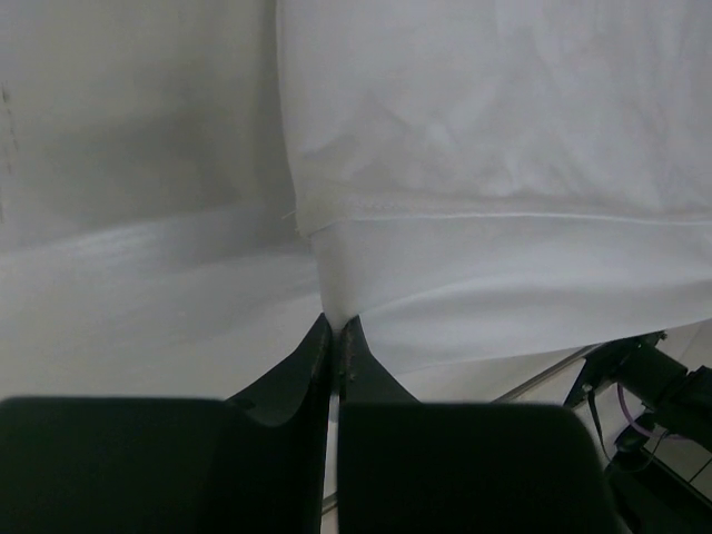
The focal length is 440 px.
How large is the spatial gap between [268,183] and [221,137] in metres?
0.026

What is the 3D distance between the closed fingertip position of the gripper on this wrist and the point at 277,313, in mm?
66

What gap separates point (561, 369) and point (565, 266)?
0.884 ft

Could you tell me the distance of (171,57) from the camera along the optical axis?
0.429 ft

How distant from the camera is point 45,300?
0.483 feet

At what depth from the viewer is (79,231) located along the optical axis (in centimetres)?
14.2

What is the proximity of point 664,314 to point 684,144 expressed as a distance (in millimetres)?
110

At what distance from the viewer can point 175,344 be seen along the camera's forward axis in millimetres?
185

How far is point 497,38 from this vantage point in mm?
176

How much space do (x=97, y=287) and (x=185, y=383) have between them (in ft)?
0.213

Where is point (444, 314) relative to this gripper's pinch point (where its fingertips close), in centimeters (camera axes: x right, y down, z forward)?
(4.3, 0.2, 3.6)

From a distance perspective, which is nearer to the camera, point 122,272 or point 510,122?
point 122,272

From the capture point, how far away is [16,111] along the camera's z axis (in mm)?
118

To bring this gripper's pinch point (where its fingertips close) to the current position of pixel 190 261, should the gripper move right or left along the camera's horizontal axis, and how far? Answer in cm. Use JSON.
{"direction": "left", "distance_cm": 5.8}

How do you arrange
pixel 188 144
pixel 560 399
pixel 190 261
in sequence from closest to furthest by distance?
pixel 188 144
pixel 190 261
pixel 560 399

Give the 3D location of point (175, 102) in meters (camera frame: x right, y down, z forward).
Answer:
(-0.057, -0.053, 0.138)

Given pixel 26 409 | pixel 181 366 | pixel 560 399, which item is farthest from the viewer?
pixel 560 399

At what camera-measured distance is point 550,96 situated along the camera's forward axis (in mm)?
212

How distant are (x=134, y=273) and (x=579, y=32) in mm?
225

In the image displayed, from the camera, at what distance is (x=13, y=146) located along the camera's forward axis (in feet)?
0.398

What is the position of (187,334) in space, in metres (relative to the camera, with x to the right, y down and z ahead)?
(-0.072, 0.027, 0.186)

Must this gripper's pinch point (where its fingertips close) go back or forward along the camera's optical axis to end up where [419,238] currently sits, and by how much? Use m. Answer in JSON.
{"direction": "forward", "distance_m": 0.030}

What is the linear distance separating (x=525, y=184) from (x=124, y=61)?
0.592 ft

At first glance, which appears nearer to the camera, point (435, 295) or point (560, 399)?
point (435, 295)

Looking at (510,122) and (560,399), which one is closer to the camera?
(510,122)

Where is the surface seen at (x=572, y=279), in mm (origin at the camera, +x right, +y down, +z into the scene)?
(120, 5, 240)

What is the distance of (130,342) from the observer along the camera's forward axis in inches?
6.80
